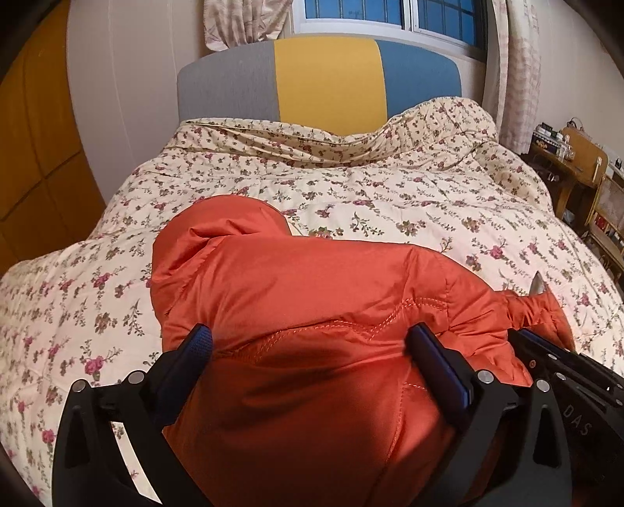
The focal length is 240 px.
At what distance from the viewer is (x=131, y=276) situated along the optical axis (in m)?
0.23

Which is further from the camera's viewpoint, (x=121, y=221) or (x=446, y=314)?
(x=121, y=221)

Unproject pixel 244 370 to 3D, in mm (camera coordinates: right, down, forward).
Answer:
(-29, 47, 94)

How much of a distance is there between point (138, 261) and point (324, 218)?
0.25 m

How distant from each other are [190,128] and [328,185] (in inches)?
24.33

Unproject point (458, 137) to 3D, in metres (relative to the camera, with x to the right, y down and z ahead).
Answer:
(0.562, -0.477, 0.708)

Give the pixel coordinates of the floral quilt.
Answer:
(390, 195)

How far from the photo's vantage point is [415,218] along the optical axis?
28.1 centimetres

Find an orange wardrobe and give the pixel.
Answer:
(35, 137)

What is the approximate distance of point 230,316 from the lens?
0.343 ft

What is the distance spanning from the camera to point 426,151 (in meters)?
0.76

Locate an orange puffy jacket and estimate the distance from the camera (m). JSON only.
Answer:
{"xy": [296, 296], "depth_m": 0.108}

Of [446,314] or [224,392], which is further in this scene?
[446,314]

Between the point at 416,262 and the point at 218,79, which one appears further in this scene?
the point at 218,79

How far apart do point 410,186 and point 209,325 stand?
1.634 feet

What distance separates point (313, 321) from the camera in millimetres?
102

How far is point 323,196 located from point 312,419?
1.273ft

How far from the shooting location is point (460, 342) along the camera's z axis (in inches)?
4.09

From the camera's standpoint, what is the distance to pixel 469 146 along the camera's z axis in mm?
695

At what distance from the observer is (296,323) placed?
0.332ft
